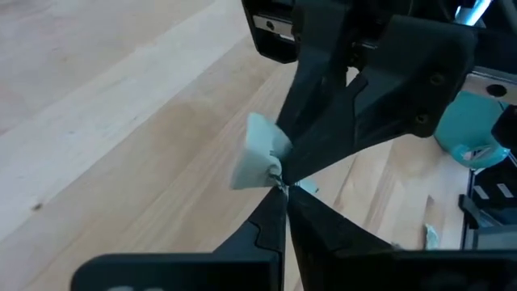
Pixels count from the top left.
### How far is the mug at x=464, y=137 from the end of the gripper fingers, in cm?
41.5

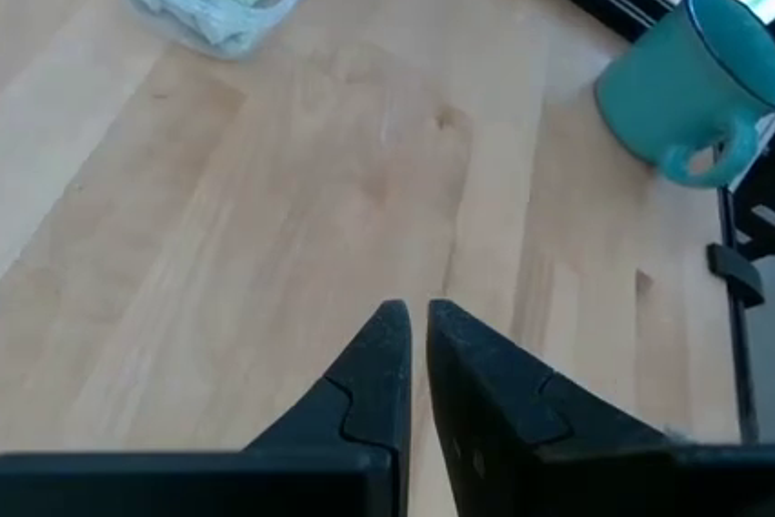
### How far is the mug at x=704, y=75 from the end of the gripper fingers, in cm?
37.6

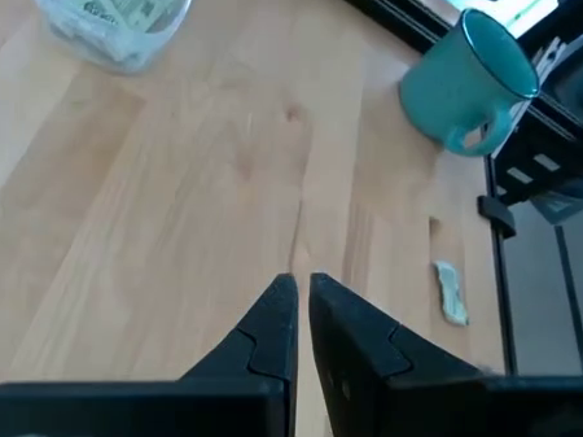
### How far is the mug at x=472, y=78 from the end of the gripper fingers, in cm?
37.3

